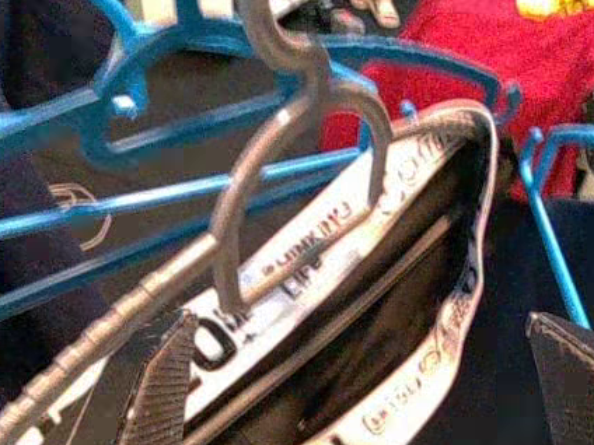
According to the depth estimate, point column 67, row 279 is 17.4 cm from the camera.
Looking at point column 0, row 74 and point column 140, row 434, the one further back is point column 0, row 74.
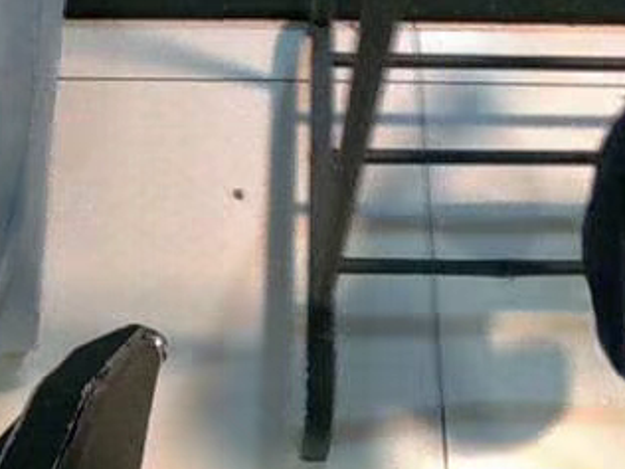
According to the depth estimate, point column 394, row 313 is 84.0 cm from the camera.
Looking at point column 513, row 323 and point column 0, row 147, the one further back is point column 513, row 323.
